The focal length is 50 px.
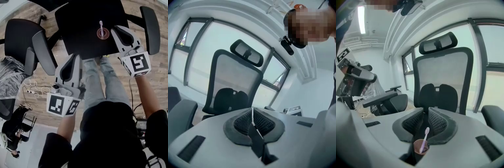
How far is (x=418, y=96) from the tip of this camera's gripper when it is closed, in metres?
0.37

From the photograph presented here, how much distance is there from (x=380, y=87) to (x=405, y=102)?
1.983ft

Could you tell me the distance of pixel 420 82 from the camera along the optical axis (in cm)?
47.4

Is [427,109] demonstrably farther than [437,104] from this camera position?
Yes

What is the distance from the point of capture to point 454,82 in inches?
11.31

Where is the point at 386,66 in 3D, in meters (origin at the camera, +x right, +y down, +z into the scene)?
(-1.965, -1.017, 2.545)

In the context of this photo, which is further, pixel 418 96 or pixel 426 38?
pixel 426 38

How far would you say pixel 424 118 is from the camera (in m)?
0.41

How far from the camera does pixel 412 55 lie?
1.54 m

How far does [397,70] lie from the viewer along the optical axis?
2.19 meters

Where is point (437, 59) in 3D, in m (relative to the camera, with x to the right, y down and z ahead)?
(0.148, -0.210, 0.383)

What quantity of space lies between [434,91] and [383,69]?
10.323ft

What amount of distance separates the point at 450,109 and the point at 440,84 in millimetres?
204

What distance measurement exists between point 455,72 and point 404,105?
74.3 cm

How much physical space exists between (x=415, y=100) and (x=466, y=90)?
44.5cm

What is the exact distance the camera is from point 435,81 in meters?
0.37

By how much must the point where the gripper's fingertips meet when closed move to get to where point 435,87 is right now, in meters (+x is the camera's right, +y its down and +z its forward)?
(0.112, -0.027, 0.264)

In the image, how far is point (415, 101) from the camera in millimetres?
487

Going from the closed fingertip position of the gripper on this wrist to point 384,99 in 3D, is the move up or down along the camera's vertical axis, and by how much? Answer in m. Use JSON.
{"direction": "down", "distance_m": 0.049}

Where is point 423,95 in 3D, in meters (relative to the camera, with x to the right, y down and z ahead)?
(0.027, 0.099, 0.439)

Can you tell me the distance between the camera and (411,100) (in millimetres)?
1615

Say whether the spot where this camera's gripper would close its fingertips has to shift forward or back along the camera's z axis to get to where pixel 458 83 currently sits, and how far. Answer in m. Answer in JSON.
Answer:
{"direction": "forward", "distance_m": 0.162}

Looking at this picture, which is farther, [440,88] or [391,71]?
[391,71]

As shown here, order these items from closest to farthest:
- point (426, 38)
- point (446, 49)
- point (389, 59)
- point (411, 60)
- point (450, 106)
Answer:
1. point (450, 106)
2. point (446, 49)
3. point (426, 38)
4. point (411, 60)
5. point (389, 59)

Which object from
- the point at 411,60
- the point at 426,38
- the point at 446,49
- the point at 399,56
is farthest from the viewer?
the point at 399,56

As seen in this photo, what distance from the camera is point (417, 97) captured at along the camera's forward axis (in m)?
0.48

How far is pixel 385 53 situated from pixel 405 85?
184.8 cm
